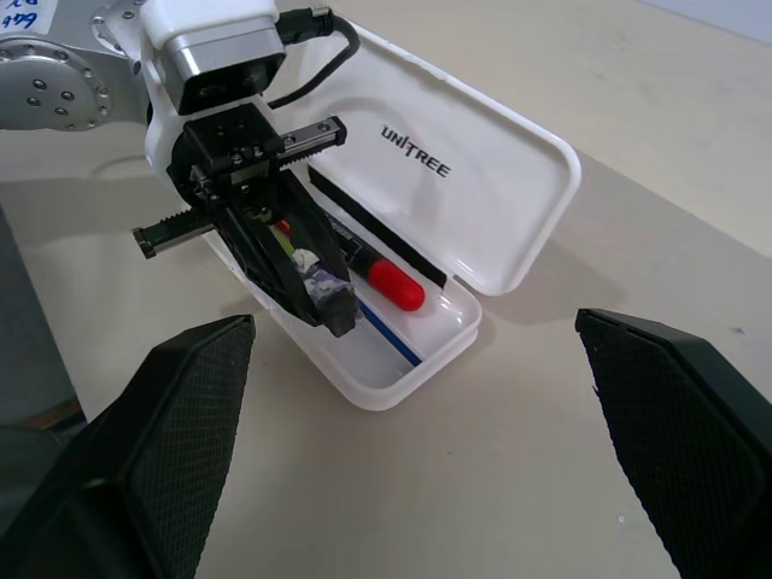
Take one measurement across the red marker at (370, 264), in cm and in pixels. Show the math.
True size ~ 1.6 cm
Endpoints: (361, 276), (379, 253)
Size in the image = sqrt((379 - 361)**2 + (276 - 253)**2) = 29 px
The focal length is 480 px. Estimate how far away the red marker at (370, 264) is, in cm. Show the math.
Distance = focal length * true size / size in the image = 480 * 1.6 / 29 = 26.5 cm
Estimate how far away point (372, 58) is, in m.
0.261
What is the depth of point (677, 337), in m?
0.076
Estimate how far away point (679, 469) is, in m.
0.068
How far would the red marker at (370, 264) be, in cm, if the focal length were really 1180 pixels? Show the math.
Distance = focal length * true size / size in the image = 1180 * 1.6 / 29 = 65.1 cm
